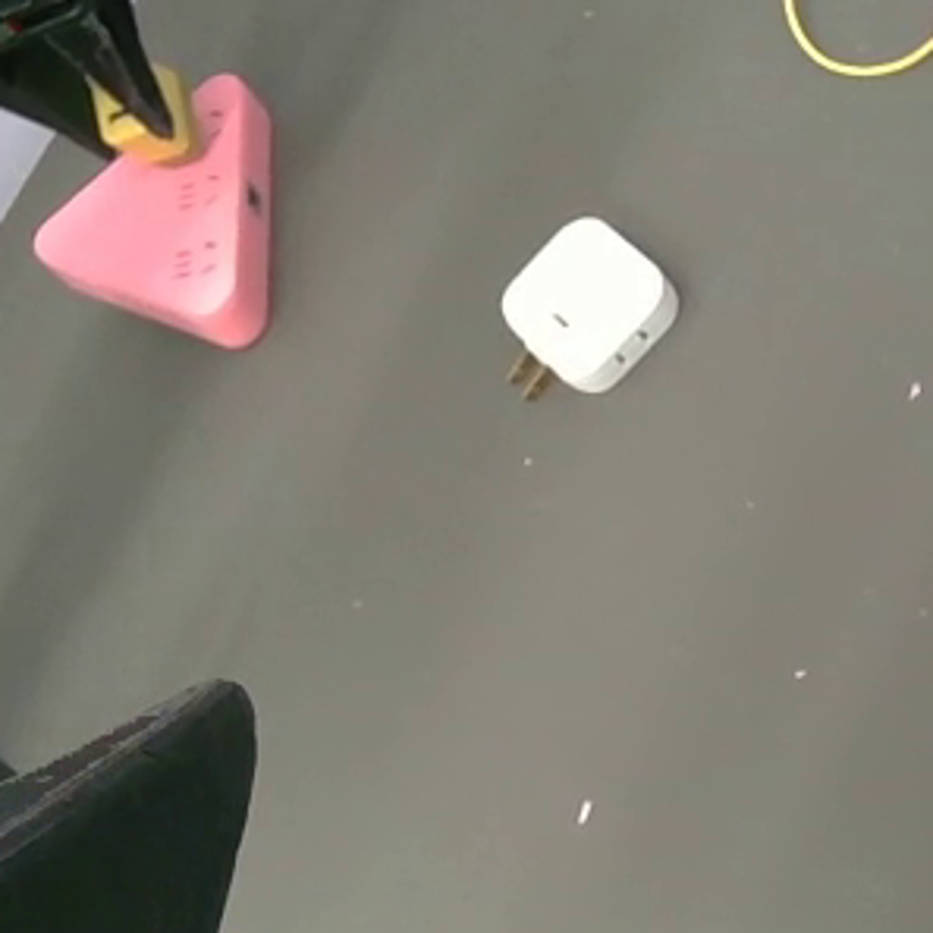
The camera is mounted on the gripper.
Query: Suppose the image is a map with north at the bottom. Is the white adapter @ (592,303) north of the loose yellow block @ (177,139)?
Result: yes
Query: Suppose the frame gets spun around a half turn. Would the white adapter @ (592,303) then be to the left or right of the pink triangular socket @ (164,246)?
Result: left
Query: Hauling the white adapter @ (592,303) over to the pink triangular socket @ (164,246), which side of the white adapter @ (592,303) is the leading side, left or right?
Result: left
